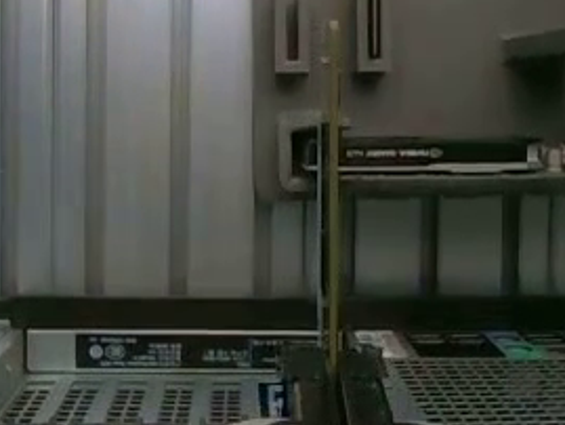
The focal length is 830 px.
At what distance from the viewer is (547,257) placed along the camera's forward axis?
0.404 metres

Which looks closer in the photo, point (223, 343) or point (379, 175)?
point (379, 175)

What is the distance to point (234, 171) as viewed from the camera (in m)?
0.386

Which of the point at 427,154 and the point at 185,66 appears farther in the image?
the point at 185,66

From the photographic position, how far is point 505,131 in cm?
38.4

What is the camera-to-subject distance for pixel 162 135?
1.254 feet

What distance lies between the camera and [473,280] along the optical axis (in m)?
0.402

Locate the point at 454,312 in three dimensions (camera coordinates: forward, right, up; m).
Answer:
(0.391, 0.079, -0.045)

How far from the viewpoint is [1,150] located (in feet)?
1.246

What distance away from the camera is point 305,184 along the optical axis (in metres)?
0.350

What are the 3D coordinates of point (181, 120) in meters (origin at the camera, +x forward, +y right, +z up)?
(0.382, -0.047, 0.043)

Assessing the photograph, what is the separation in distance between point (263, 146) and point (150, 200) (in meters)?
0.058

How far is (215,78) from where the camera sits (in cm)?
38.0

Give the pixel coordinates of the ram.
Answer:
[332, 192]

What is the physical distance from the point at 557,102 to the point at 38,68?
0.242 m

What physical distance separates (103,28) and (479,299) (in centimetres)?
21.5

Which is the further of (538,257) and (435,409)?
(538,257)

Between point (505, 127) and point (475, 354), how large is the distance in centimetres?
10.5
